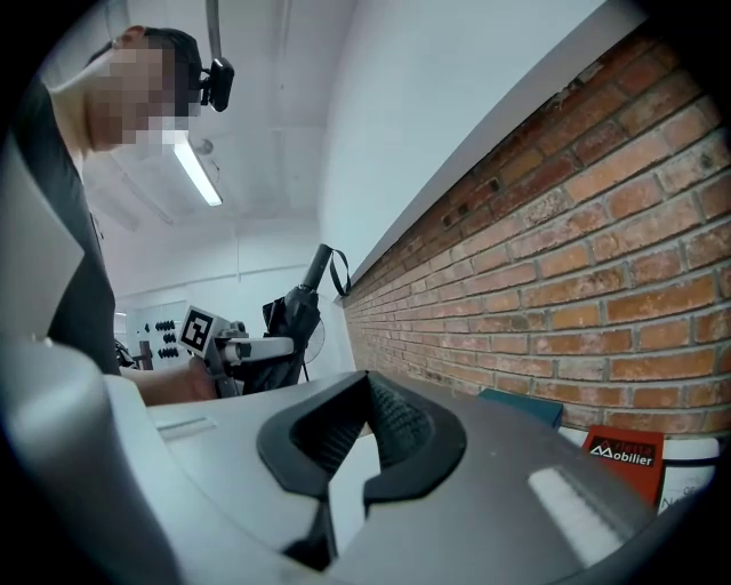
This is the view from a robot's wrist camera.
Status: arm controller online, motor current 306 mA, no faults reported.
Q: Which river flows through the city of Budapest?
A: The Danube
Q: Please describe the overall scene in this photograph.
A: The photograph is a wide-angle view from a gripper, whose grey body and black jaws fill the foreground. On the left, a person in dark clothing with a blurred face wears a device on the head, near a folded black umbrella and a second gripper bearing a square black-and-white marker. A brick wall runs along the right side, with a red book or box below it and a pale ceiling above.
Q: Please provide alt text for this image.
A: Fisheye view from a gripper showing a person, a folded black umbrella and a brick wall.
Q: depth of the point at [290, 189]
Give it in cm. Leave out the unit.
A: 232.3
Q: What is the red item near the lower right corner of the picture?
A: It is a red book or box with the word "Mobilier" printed on it.
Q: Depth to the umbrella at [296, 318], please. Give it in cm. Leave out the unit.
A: 24.4
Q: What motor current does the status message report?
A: 306 mA
